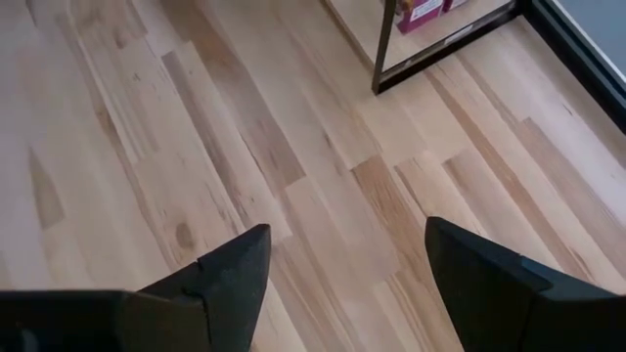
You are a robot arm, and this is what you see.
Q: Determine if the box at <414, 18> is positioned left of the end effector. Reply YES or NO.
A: NO
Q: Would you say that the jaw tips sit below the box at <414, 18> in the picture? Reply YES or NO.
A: YES.
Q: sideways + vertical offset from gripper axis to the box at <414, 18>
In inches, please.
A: The in-plane displacement from the gripper axis to the box at <414, 18> amounts to 3.2 in right and 3.6 in up.
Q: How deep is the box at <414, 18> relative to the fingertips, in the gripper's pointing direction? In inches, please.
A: Measured along the approach axis, the fingertips are short of the box at <414, 18> by 9.8 in.
